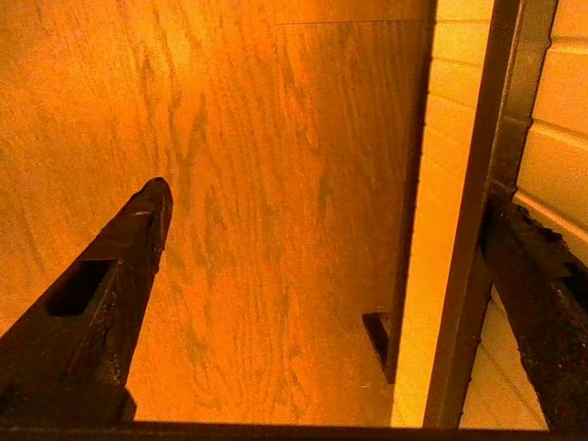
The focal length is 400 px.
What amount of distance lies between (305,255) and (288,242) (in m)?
0.024

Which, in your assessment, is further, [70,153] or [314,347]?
[314,347]

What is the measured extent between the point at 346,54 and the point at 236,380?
15.71 inches

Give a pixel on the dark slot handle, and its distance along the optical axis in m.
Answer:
(377,333), 0.453 m

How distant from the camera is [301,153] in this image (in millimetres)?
373

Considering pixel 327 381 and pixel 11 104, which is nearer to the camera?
pixel 11 104

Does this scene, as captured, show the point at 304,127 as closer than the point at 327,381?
Yes

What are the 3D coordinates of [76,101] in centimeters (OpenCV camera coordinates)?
(-18.6, -10.2, 33.1)

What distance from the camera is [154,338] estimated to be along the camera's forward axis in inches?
17.80

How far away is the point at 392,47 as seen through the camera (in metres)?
0.339

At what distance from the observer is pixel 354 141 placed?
37.3cm

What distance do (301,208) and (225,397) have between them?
28.5 cm

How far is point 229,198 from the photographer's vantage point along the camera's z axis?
386 mm

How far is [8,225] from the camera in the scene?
1.214ft

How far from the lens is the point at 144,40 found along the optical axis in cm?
31.7

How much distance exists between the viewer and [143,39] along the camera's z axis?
0.317 meters

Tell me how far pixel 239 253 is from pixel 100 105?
0.624 ft

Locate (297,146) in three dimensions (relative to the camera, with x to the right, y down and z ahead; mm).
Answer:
(3, -70, 370)
